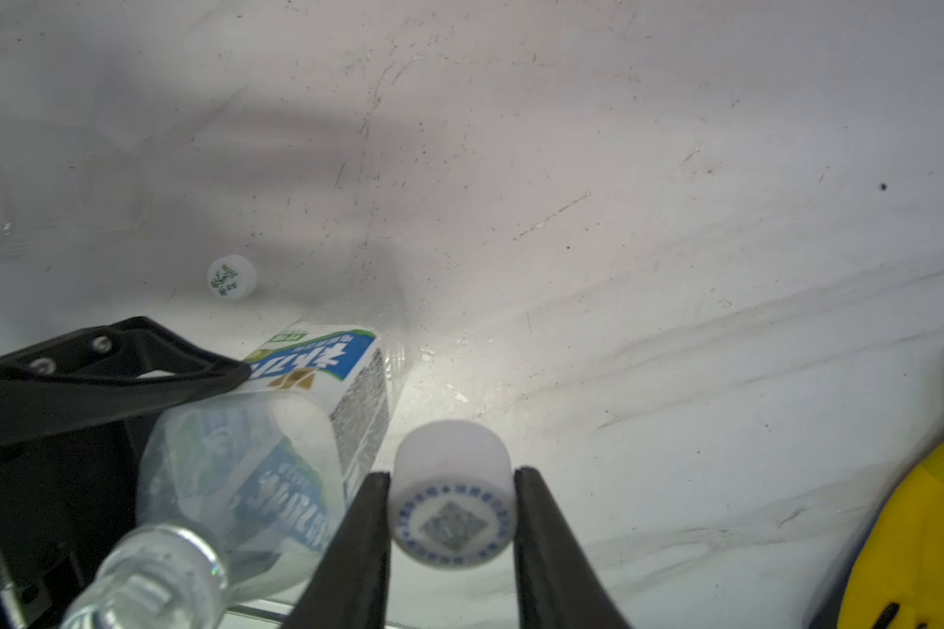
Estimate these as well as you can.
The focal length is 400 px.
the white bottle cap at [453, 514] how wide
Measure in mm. Approx. 26 millimeters
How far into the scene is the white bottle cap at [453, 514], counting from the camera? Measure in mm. Approx. 83 millimeters
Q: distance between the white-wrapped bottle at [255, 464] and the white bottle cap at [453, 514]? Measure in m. Approx. 0.073 meters
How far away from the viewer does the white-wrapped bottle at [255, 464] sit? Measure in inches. Approx. 4.8 inches
